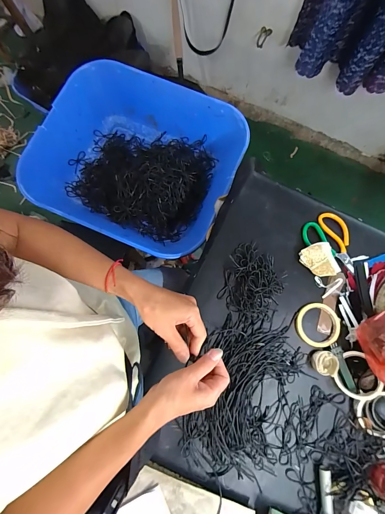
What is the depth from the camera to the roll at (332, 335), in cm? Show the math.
Edges: (317, 302), (317, 348)
True size parallel to the image plane ≈ 10.2 cm
Apparent size = 348 − 302 = 46 px
Focal length ≈ 280 px
Distance from the camera = focal length × true size / apparent size = 280 × 10.2 / 46 = 62.1 cm
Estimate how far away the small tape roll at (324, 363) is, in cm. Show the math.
Edges: (310, 363), (339, 363)
True size parallel to the image plane ≈ 6.0 cm
Apparent size = 339 − 310 = 29 px
Distance from the camera = focal length × true size / apparent size = 280 × 6.0 / 29 = 57.9 cm
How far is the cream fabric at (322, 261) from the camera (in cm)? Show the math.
Edges: (311, 244), (325, 276)
True size parallel to the image plane ≈ 8.3 cm
Apparent size = √((325 − 311)² + (276 − 244)²) = 35 px
Distance from the camera = focal length × true size / apparent size = 280 × 8.3 / 35 = 66.4 cm
